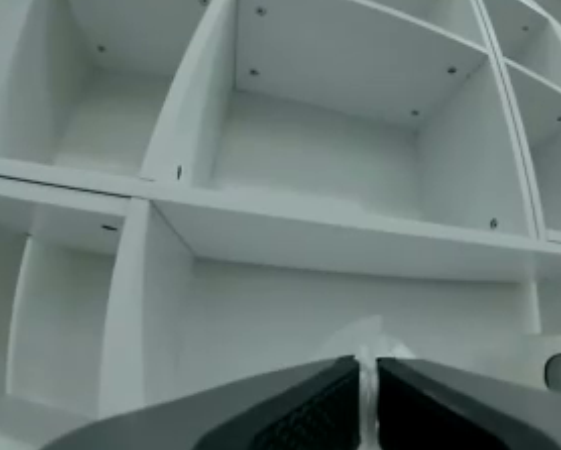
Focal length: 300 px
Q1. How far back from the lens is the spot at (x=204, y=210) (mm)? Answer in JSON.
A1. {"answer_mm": 255}

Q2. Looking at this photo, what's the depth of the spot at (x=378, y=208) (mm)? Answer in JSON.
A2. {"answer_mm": 530}

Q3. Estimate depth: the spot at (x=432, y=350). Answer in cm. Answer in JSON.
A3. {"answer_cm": 47.2}

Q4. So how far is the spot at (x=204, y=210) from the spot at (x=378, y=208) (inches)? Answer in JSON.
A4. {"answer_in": 14.3}

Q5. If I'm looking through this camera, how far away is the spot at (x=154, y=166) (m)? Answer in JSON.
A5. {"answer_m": 0.252}

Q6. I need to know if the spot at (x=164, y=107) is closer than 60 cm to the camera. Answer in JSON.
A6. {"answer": true}

